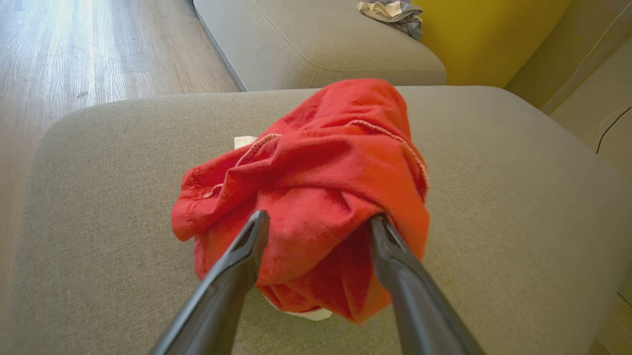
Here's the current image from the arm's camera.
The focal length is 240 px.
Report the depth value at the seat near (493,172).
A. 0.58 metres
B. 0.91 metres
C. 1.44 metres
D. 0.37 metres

D

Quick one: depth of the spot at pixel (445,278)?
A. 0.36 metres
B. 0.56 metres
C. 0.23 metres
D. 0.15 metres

C

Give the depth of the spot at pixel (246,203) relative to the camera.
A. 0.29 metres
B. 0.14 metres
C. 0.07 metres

B

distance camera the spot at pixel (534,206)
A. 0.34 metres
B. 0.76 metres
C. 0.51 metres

A

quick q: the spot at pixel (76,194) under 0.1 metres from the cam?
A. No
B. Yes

A

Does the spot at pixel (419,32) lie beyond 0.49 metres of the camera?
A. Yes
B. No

A

